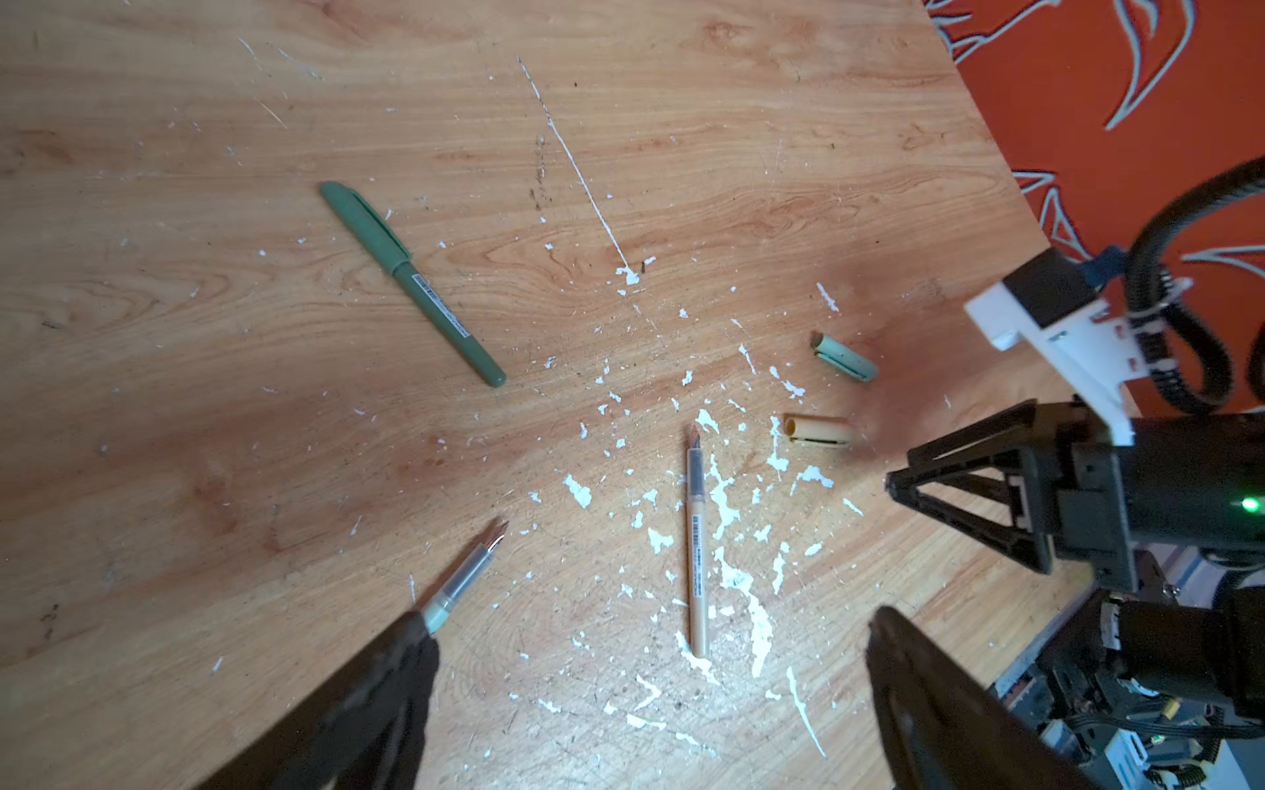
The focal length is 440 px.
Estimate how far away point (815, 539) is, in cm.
30.4
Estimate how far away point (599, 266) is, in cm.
30.3
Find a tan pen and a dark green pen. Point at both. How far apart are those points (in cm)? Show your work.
Tan pen: at (696, 498), depth ≈ 27.0 cm
Dark green pen: at (353, 209), depth ≈ 24.5 cm
Offset across the image ≈ 24.7 cm
Depth offset = 27.0 - 24.5 = 2.5 cm
Distance = sqrt(offset across the image^2 + depth offset^2) = sqrt(24.7^2 + 2.5^2) = 24.8 cm
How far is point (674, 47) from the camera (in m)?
0.388
